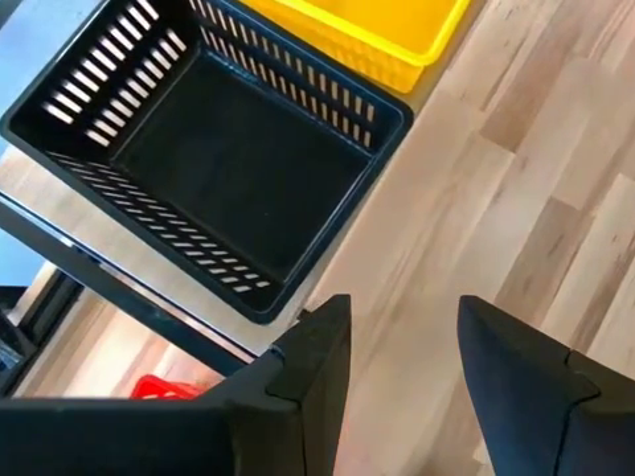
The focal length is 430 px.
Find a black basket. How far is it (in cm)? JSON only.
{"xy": [199, 120], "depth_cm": 23.9}
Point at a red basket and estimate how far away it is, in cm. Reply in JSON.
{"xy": [148, 385], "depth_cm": 35.2}
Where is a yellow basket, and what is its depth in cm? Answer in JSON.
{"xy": [410, 25], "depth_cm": 25.0}
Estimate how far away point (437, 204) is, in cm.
38.3
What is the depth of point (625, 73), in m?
0.398
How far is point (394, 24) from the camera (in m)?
0.251
